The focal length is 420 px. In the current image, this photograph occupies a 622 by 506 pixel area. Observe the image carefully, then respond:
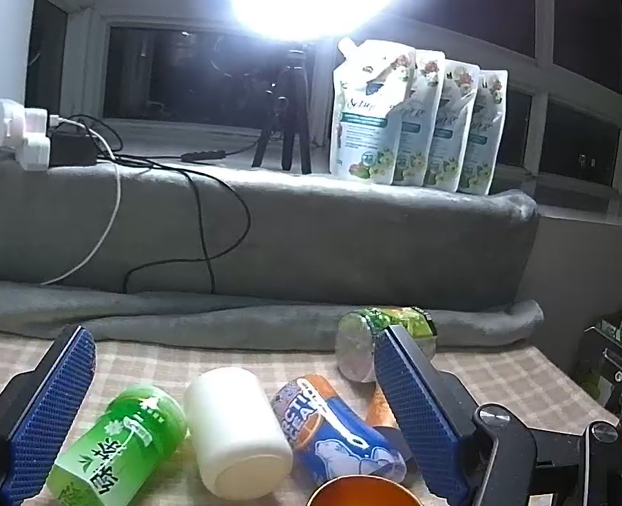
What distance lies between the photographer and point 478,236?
0.596 meters

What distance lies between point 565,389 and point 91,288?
2.125 ft

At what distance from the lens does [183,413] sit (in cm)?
32.0

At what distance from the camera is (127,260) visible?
48.4cm

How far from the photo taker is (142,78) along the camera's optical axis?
3.697ft

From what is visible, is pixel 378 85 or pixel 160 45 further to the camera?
pixel 160 45

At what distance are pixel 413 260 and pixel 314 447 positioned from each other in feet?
1.090

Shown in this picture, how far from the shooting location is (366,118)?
62.6 centimetres

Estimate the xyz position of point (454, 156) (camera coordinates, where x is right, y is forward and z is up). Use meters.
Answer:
(0.249, 0.681, 0.156)

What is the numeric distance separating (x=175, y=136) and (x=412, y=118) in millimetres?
789

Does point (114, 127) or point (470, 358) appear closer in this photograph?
point (470, 358)

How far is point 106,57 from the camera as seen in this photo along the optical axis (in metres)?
1.057

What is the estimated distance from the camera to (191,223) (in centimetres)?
48.7

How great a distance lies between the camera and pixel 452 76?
659mm

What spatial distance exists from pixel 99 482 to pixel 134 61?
1206 mm

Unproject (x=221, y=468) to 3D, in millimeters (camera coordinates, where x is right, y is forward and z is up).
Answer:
(-57, 270, -155)

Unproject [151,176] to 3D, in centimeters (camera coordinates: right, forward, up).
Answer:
(-18.6, 46.6, 8.9)

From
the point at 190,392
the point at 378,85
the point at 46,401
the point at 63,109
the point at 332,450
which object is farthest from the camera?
the point at 63,109

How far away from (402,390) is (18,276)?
1.745 ft

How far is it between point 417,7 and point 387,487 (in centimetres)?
140.9

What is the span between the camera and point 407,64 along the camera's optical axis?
601 millimetres

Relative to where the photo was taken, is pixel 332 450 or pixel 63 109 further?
pixel 63 109

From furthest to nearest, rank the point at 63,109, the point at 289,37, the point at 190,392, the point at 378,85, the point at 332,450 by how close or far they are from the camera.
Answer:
1. the point at 63,109
2. the point at 378,85
3. the point at 289,37
4. the point at 190,392
5. the point at 332,450
